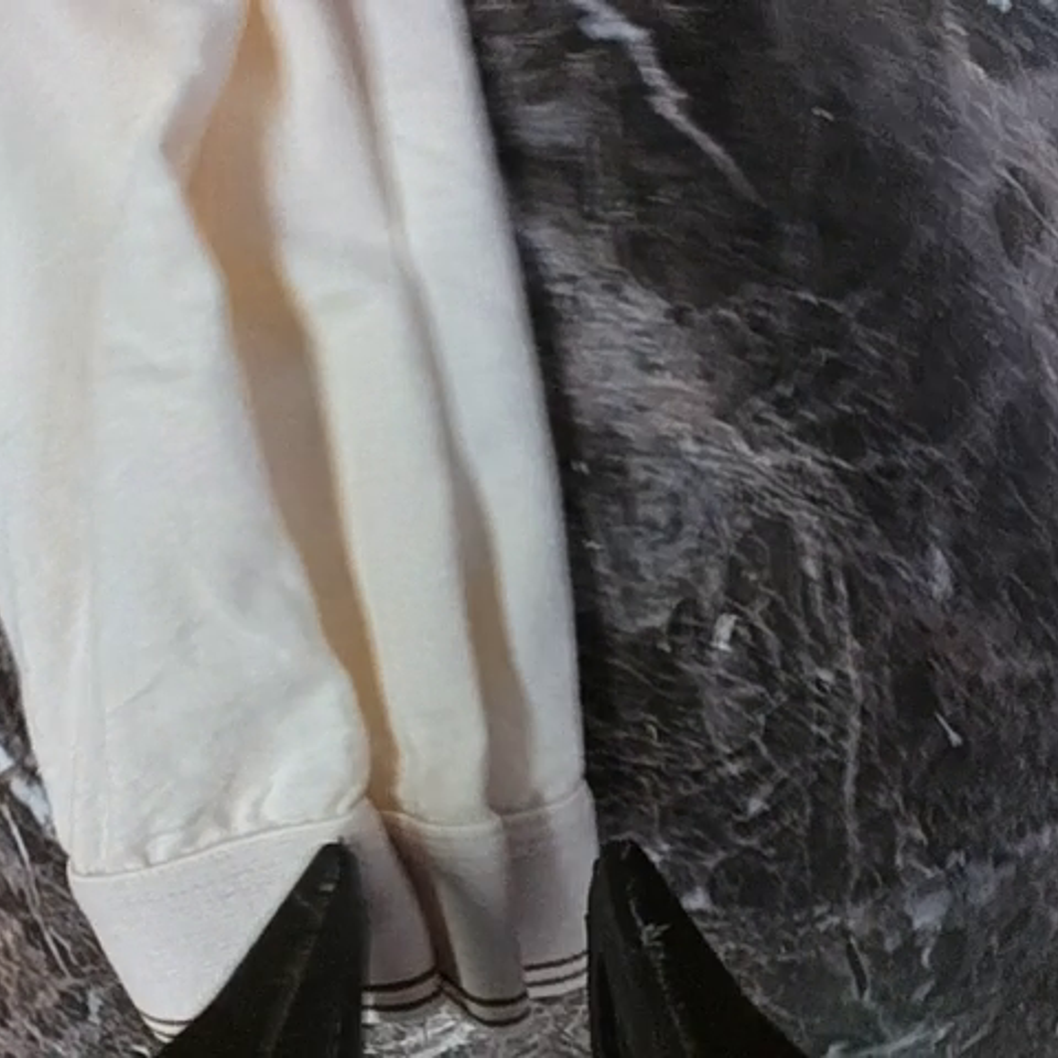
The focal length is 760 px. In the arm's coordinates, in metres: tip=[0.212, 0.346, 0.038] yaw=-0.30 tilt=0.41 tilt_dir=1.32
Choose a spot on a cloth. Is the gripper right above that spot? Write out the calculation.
Cloth: at (225, 292)
Spot straight below the gripper: (477, 889)
Offset right in the image ≈ -0.034 m
Offset up in the image ≈ 0.085 m
Image right, in the arm's axes = (cos(yaw), sin(yaw)) = (cos(-0.30), sin(-0.30)) = (0.955, -0.296)
Image up, in the arm's axes = (-sin(yaw), cos(yaw)) = (0.296, 0.955)
Move = offset right · image right + offset up · image up = -0.034 · (0.955, -0.296) + 0.085 · (0.296, 0.955) = (-0.007, 0.091) m
Goal = tip + move = (0.212, 0.346) + (-0.007, 0.091) = (0.205, 0.437) m
Length of the move = √((-0.007)² + 0.091²) = 0.091 m
Lined up (within 0.02 m)? 0.091 ≥ 0.02, so no
